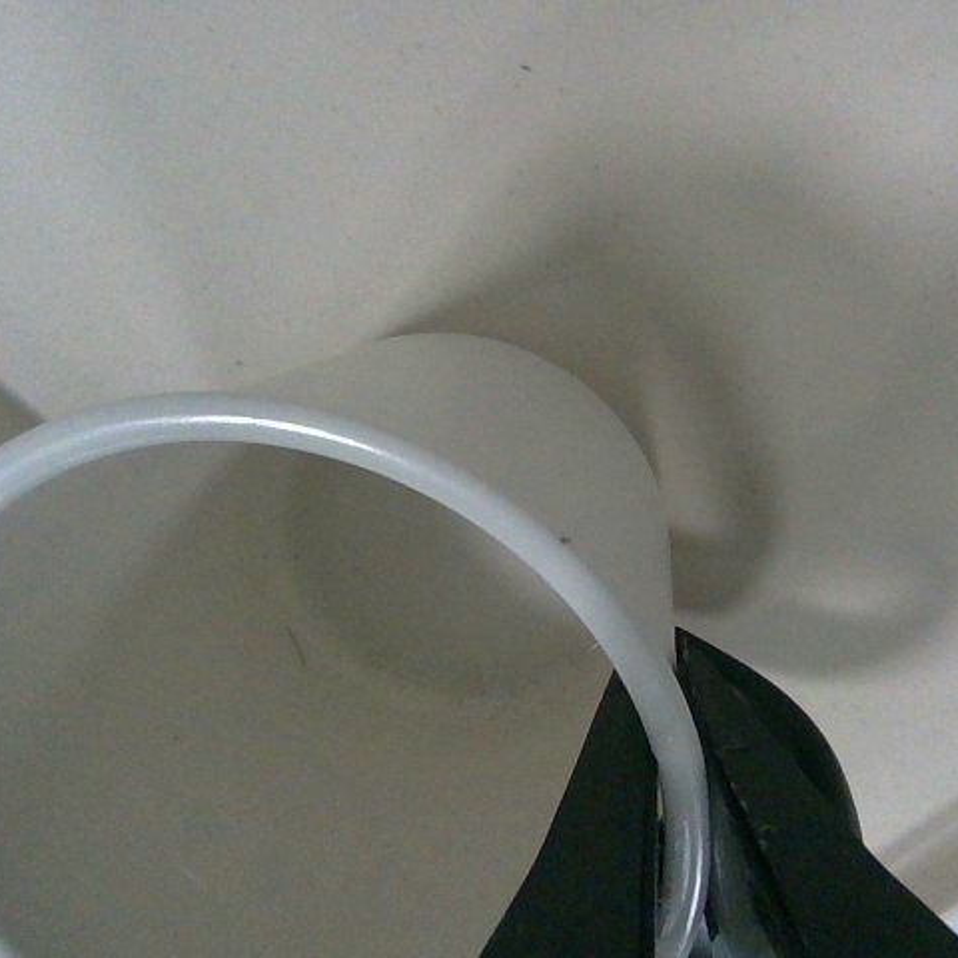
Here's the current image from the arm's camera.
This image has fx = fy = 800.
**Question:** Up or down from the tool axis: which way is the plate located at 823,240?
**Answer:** up

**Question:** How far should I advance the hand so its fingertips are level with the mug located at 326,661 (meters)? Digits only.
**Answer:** 0.054

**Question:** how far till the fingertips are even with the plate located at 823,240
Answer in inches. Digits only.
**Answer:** 2.7

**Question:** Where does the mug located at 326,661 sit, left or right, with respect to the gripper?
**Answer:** left

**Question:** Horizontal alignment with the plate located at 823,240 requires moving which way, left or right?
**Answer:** right

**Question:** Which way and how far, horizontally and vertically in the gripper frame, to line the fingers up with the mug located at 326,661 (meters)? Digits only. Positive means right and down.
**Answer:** -0.059, 0.048

